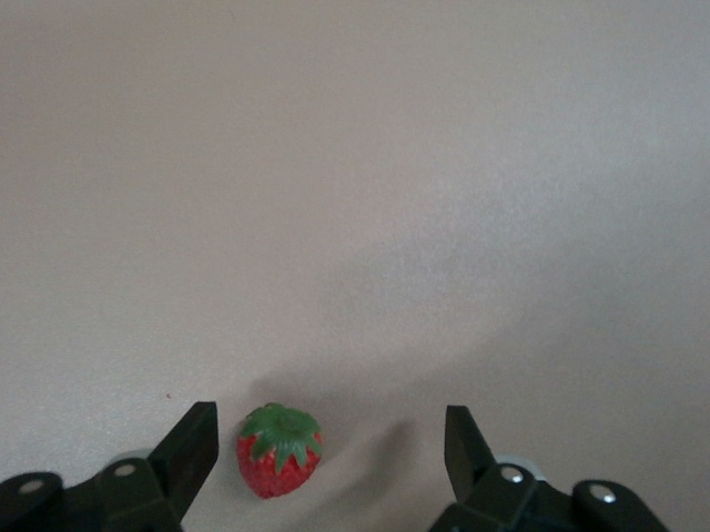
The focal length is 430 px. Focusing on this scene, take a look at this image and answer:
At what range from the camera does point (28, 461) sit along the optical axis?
167 millimetres

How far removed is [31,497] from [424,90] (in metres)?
0.210

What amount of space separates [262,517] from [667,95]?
0.916 feet

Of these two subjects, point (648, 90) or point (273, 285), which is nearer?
point (273, 285)

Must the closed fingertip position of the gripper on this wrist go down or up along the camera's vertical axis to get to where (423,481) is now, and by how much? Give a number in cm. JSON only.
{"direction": "down", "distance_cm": 2.4}

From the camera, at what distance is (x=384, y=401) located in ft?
0.594

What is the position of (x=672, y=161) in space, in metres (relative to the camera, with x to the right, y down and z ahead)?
(0.158, -0.055, 0.214)

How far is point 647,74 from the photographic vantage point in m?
0.223

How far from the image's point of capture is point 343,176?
199 mm

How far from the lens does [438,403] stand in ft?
0.598

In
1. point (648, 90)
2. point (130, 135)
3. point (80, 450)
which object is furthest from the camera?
point (648, 90)

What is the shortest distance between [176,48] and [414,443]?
0.213 meters

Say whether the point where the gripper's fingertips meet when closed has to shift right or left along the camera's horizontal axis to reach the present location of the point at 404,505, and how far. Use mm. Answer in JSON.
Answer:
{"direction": "right", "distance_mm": 29}

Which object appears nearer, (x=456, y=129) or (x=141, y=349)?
(x=141, y=349)

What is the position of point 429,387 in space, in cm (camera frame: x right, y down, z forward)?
(3.0, 5.0, 18.3)

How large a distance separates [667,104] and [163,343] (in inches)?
10.67

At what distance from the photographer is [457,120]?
0.687 feet

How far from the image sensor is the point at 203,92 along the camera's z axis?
0.203 metres

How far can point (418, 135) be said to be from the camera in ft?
0.676

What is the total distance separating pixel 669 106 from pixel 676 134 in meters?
0.016

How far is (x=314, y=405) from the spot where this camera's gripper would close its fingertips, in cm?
1.8

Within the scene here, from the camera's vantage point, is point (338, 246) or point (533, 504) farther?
point (338, 246)

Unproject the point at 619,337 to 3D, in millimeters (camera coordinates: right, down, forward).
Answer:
(118, 30, 193)

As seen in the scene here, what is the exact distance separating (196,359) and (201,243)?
0.165 ft

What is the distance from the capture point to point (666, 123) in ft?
0.715

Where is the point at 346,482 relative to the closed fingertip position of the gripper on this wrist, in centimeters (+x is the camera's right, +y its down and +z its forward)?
(0.6, 2.4, 1.0)

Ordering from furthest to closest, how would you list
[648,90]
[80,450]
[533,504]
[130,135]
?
[648,90], [130,135], [80,450], [533,504]
